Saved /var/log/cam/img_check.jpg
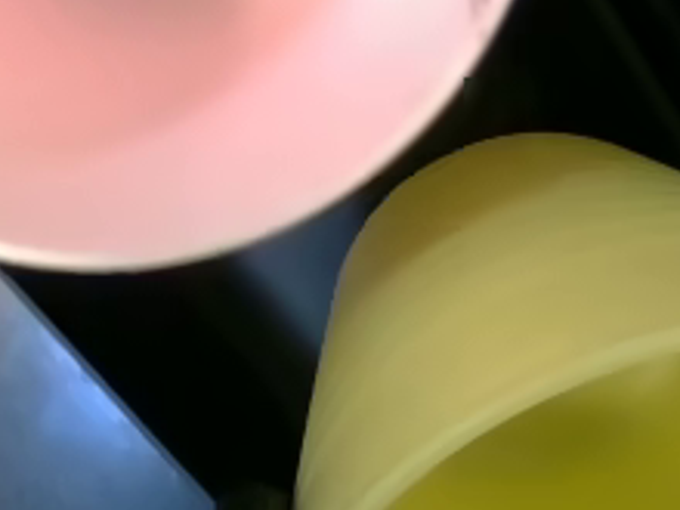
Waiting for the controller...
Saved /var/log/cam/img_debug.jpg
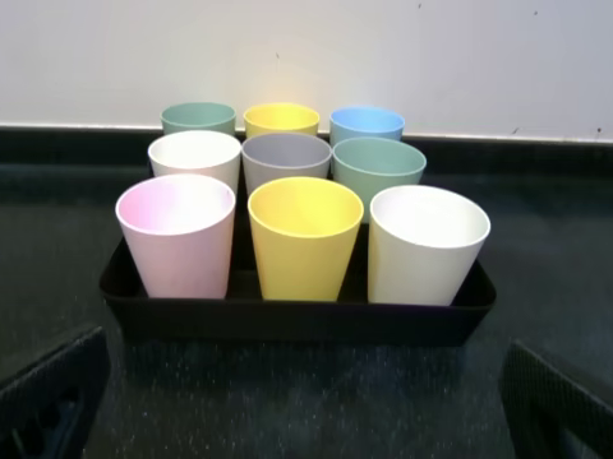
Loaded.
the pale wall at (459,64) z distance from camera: 48.6 cm.
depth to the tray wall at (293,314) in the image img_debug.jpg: 26.7 cm.
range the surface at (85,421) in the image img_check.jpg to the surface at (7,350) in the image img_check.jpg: 2.0 cm.
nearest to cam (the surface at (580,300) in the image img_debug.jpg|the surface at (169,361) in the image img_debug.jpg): The surface at (169,361) in the image img_debug.jpg.
